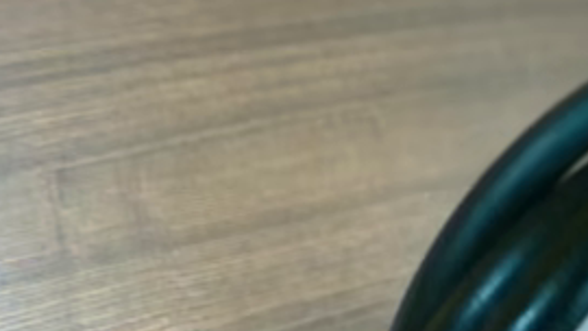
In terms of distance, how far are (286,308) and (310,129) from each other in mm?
98

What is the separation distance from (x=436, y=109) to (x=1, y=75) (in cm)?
23.1

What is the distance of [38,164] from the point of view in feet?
1.177

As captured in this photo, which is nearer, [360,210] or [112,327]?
[112,327]

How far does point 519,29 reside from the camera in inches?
17.31

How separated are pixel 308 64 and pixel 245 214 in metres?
0.096

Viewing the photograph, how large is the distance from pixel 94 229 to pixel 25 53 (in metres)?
0.099

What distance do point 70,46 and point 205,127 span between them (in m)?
0.080

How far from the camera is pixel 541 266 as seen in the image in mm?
68

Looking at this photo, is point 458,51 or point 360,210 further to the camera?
point 458,51

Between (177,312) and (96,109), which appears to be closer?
(177,312)

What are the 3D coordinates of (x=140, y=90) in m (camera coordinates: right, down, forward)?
(-0.078, -0.039, 0.381)

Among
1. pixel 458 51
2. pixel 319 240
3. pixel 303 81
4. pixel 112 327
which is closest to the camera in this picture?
pixel 112 327

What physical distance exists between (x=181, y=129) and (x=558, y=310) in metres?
0.323

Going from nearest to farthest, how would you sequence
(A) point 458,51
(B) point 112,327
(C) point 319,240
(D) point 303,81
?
(B) point 112,327, (C) point 319,240, (D) point 303,81, (A) point 458,51

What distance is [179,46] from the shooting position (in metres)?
0.394

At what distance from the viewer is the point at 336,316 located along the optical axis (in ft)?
1.170

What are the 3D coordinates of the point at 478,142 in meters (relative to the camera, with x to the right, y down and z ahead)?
(0.109, -0.013, 0.406)

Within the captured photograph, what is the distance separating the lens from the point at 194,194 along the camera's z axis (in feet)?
1.203

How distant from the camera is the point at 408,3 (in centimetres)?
43.1

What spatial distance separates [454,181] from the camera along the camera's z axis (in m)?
0.394

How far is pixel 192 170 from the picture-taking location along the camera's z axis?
371 millimetres

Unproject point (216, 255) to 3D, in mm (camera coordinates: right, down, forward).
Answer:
(-37, 45, 358)
